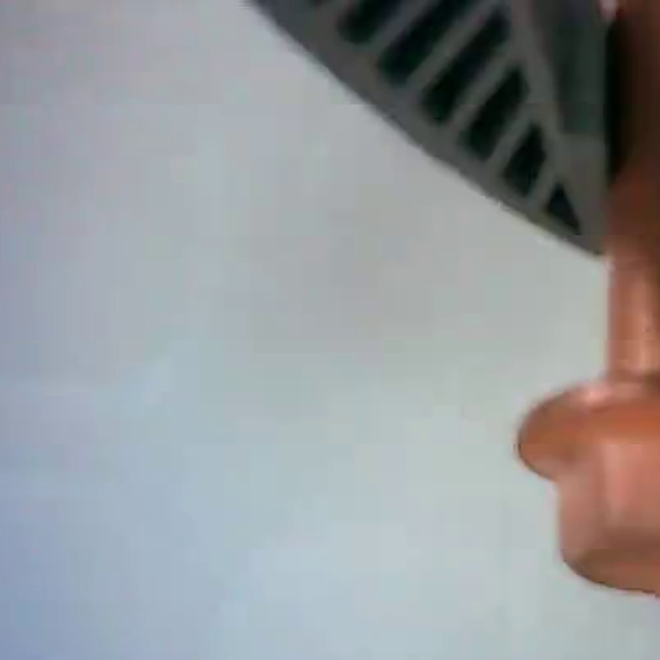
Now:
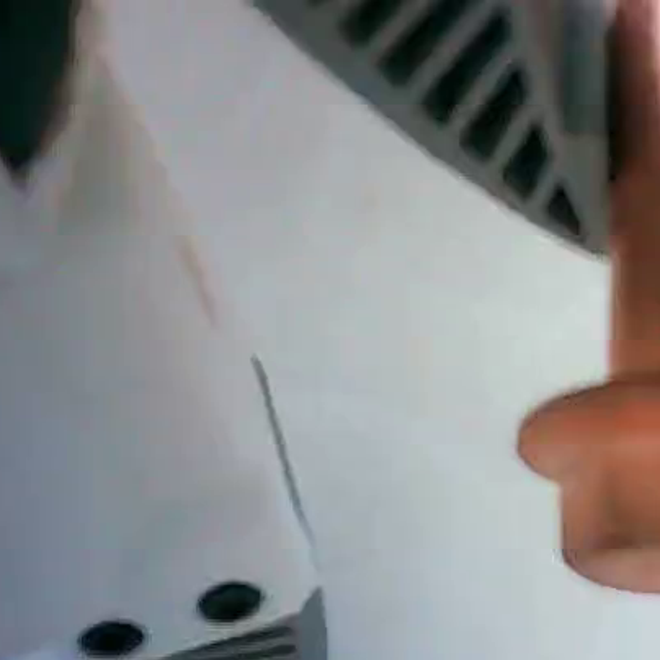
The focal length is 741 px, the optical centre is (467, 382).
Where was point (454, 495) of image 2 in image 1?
[249, 606]
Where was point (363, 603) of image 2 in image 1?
out of view
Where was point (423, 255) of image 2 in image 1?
[169, 389]
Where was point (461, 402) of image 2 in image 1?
[235, 515]
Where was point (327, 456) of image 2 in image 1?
[117, 592]
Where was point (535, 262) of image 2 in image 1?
[270, 378]
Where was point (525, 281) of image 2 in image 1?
[266, 396]
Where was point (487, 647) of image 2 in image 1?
out of view
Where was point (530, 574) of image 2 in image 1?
out of view
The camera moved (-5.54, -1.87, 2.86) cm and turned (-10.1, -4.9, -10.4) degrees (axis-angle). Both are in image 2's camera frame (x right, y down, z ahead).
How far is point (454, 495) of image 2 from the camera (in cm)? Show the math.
Match in image 1: (249, 606)
Lens distortion: small
Corrected for the turn = (249, 606) rotated by (10.1, 4.9, 10.4) degrees = (299, 432)
Disparity in x = 299 − 454 = -155 px
Pixels from centre = 299 − 467 = -168 px
Depth = (focal length × move right − pixels from centre × move ahead) / disparity = (741 × (-5.54) − (-168) × 2.86) / (-155) = (-4105.14 − (-480.48)) / (-155) = -3624.66 / (-155) = 23.4 cm
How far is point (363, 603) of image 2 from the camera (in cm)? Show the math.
Match in image 1: out of view, so can't triangulate
Depth by eye ≈ 25.3 cm
